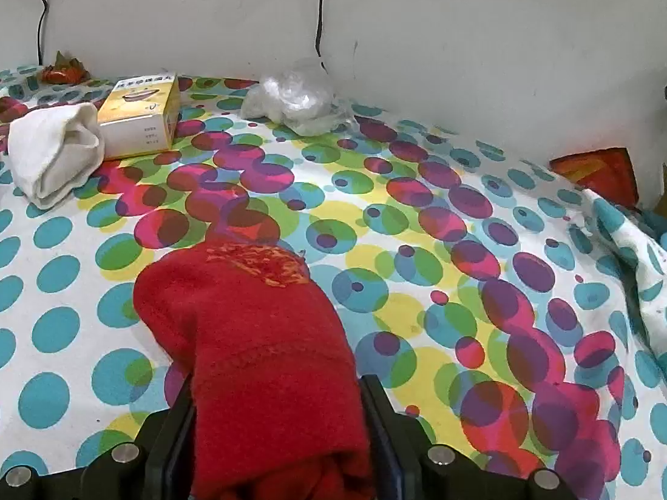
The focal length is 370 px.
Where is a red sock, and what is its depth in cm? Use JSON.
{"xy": [242, 315], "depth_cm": 9.5}
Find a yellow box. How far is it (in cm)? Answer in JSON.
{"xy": [141, 110], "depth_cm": 20.9}
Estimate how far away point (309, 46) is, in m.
0.26
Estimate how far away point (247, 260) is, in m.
0.11
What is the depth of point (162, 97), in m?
0.22
